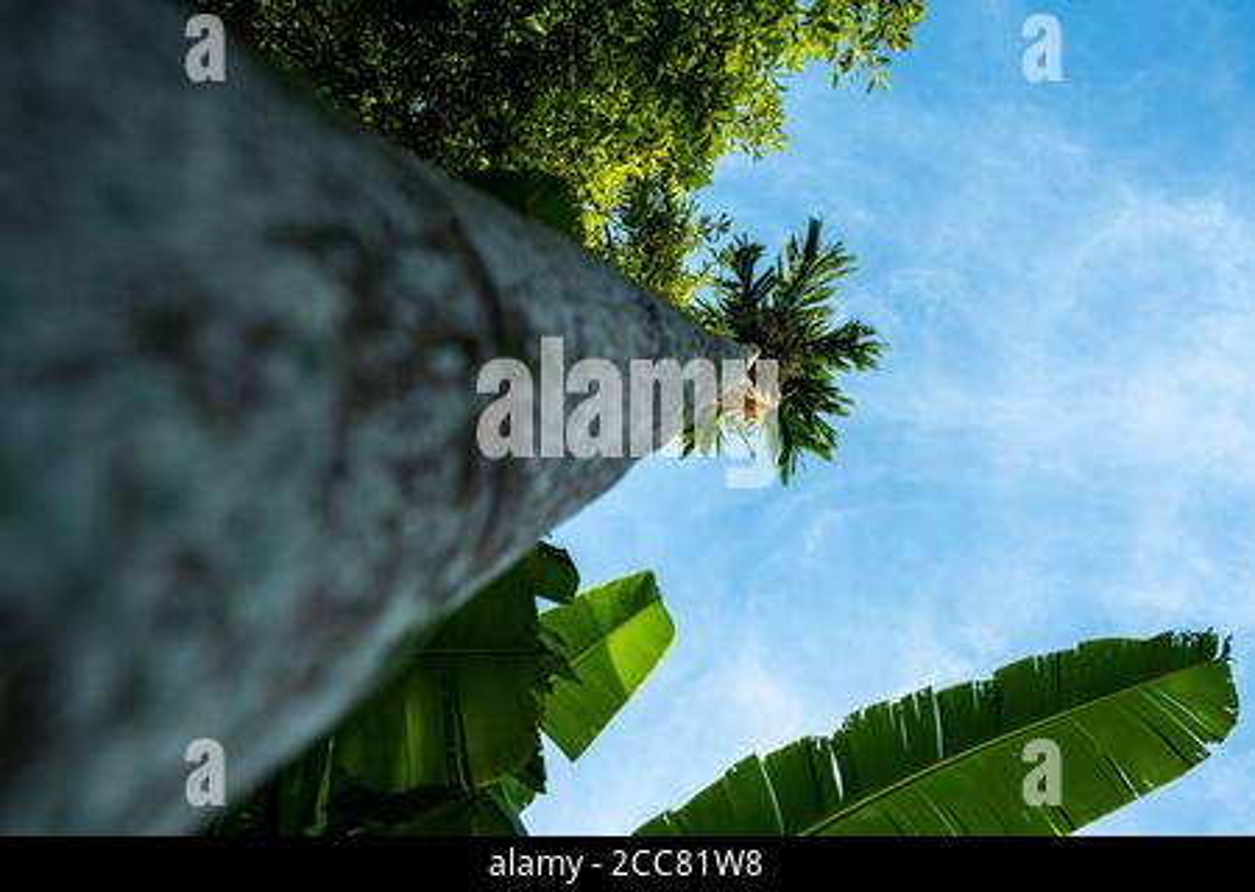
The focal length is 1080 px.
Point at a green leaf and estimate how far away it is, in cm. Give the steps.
Position in the image: (983, 751)
Endpoints: (642, 829), (1234, 689)
Apparent size = sqrt((1234 - 642)**2 + (829 - 689)**2) = 608 px
True size ~ 150.0 cm
Distance from the camera = focal length * true size / apparent size = 1080 * 150.0 / 608 = 266.4 cm
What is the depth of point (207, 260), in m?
0.95
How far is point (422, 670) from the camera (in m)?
2.55
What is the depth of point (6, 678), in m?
0.85
